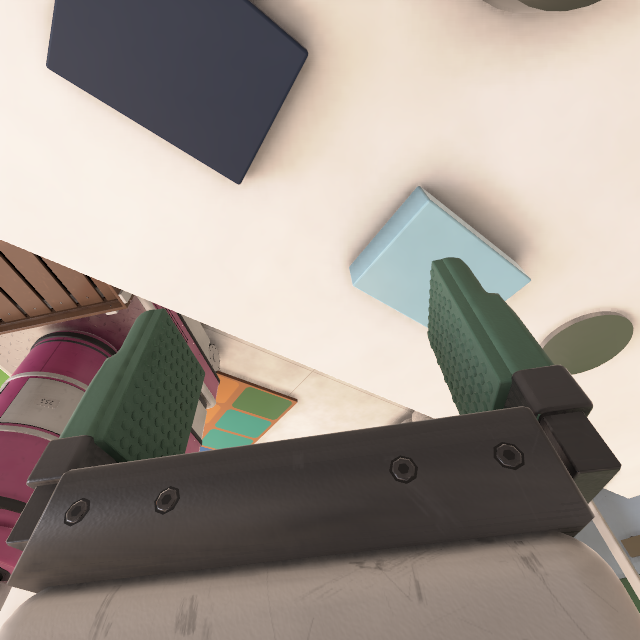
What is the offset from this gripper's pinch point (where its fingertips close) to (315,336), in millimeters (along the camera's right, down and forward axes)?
(1, 17, 236)

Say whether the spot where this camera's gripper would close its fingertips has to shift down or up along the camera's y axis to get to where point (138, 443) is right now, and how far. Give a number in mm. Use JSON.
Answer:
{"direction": "down", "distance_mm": 34}

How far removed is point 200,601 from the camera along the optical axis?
5.0 cm

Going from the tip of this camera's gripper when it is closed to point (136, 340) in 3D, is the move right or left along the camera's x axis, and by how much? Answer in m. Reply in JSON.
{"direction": "left", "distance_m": 0.053}

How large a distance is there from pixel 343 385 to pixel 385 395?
3.805 feet

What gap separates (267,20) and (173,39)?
2.07 inches

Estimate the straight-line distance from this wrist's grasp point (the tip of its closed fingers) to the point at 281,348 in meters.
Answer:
0.25

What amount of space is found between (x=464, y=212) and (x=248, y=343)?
1182mm

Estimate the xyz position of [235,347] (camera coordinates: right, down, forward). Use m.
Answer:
(-0.345, 0.112, 1.386)

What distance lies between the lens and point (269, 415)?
5.499 feet

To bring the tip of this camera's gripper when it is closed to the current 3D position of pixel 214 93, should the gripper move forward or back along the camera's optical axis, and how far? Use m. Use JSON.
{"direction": "forward", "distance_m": 0.072}

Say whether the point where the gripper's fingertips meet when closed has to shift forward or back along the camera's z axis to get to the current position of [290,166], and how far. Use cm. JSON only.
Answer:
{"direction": "forward", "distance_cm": 12.0}

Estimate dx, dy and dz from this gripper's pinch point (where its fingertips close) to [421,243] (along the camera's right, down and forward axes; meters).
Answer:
(0.085, -0.061, 0.134)

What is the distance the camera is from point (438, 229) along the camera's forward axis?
0.26 m

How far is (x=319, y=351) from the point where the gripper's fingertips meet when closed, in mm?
254

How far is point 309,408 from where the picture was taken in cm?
169.3

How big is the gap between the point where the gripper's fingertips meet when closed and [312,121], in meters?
0.17

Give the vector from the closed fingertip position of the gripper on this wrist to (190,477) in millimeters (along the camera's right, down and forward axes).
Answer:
(-19, 29, -67)

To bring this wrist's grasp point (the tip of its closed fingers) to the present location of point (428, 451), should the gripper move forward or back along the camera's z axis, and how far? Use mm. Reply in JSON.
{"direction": "back", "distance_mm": 71}

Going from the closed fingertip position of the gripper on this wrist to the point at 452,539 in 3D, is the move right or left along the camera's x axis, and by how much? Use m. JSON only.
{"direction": "right", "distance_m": 0.026}
